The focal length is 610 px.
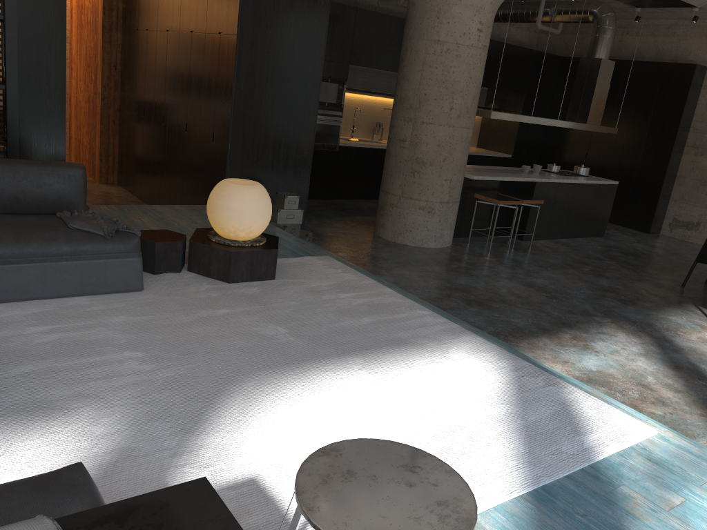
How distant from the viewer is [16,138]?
4908 millimetres

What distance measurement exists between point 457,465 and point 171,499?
1.33 metres

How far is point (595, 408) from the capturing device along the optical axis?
314cm

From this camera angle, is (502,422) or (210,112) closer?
(502,422)

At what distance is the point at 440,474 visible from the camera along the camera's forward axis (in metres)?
1.60

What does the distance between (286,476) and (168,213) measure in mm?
4143

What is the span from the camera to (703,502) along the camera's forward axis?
97.5 inches

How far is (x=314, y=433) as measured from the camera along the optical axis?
8.39 feet

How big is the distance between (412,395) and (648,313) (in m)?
4.47

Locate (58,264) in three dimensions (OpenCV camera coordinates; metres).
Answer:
(-1.68, 0.00, 3.49)

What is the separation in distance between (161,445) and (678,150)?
1120cm

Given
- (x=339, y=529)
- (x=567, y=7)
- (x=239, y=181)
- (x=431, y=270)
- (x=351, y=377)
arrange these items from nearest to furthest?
1. (x=339, y=529)
2. (x=351, y=377)
3. (x=239, y=181)
4. (x=431, y=270)
5. (x=567, y=7)

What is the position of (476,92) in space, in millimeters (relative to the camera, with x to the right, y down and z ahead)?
(1530, -2148, 7603)

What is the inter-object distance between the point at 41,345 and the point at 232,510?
4.93 ft

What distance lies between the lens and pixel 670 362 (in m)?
5.18

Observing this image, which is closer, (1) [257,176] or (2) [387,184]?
(1) [257,176]

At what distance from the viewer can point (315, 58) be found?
20.7 feet

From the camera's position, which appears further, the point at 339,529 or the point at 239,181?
the point at 239,181

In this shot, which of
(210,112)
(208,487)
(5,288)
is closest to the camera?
(208,487)

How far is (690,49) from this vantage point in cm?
1091

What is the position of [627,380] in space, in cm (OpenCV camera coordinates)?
(211, 89, 470)

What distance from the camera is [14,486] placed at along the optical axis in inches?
58.6

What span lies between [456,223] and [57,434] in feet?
22.8
